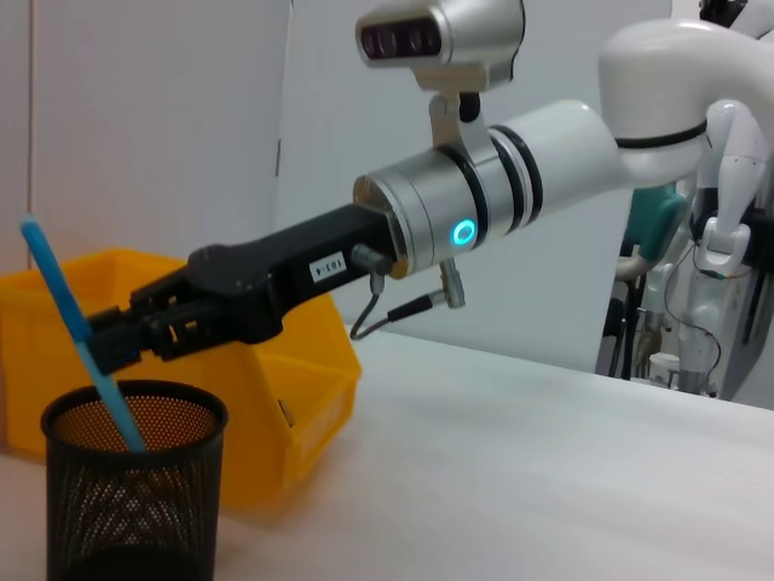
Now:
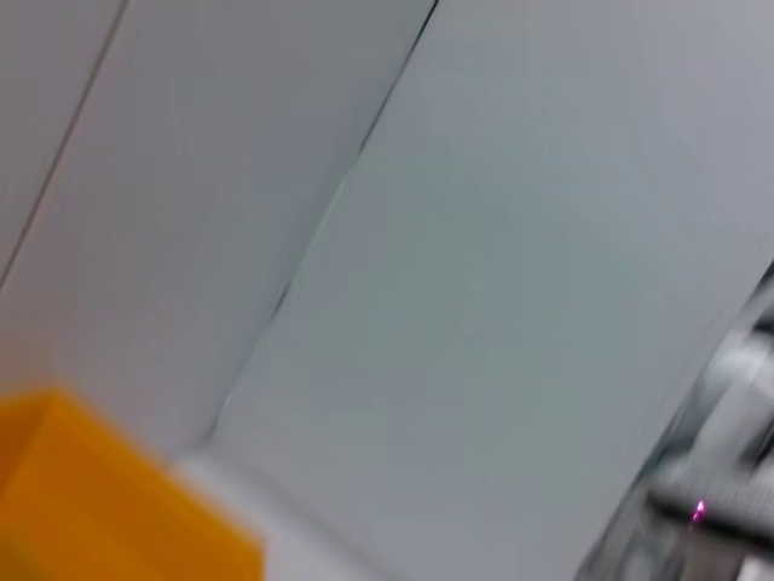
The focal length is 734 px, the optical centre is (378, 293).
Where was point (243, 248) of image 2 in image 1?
[205, 239]
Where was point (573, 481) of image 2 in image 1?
[566, 335]
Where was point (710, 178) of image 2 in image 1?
[564, 29]
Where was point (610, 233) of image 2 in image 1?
[505, 110]
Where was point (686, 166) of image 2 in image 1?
[541, 28]
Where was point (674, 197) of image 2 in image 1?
[542, 58]
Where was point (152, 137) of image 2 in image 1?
[88, 131]
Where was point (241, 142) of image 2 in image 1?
[165, 131]
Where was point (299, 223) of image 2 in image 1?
[246, 210]
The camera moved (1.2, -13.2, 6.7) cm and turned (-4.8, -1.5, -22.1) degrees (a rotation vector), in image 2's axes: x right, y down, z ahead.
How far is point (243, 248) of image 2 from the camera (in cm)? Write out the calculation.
Same point in image 1: (205, 239)
Lens distortion: small
With the camera's turn undone = (205, 239) rotated by (4.8, 1.5, 22.1) degrees = (268, 120)
Parallax in y = 120 − 248 = -128 px
Pixels from centre = 120 − 293 = -173 px
Depth = (focal length × move down − pixels from centre × move ahead) ÷ parallax = (734 × (-13.2) − (-173) × 6.7) ÷ (-128) = (-9688.8 − (-1159.1)) ÷ (-128) = -8529.7 ÷ (-128) = 66.6 cm
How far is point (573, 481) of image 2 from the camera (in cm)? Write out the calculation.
Same point in image 1: (566, 335)
Lens distortion: small
With the camera's turn undone = (566, 335) rotated by (4.8, 1.5, 22.1) degrees = (567, 346)
Parallax in y = 346 − 481 = -135 px
Pixels from centre = 346 − 293 = 53 px
Depth = (focal length × move down − pixels from centre × move ahead) ÷ parallax = (734 × (-13.2) − 53 × 6.7) ÷ (-135) = (-9688.8 − 355.1) ÷ (-135) = -10043.9 ÷ (-135) = 74.4 cm
